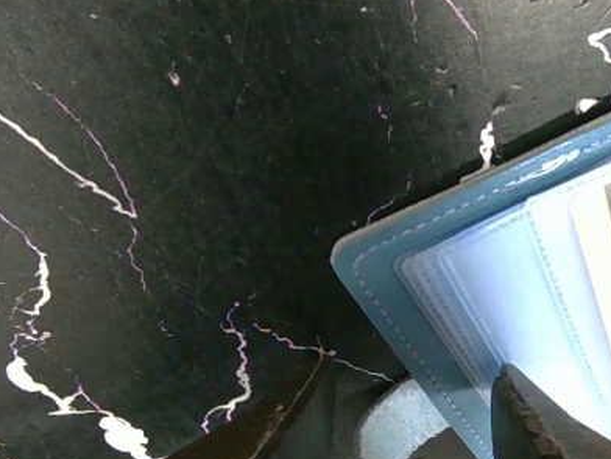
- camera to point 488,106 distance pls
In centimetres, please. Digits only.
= 11.3
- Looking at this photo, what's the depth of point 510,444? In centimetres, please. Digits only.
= 10.2
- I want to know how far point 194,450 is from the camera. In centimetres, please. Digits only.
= 9.5
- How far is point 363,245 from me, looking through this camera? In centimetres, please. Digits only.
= 12.6
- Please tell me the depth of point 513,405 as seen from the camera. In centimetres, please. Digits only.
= 10.6
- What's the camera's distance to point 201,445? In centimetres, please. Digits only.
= 9.7
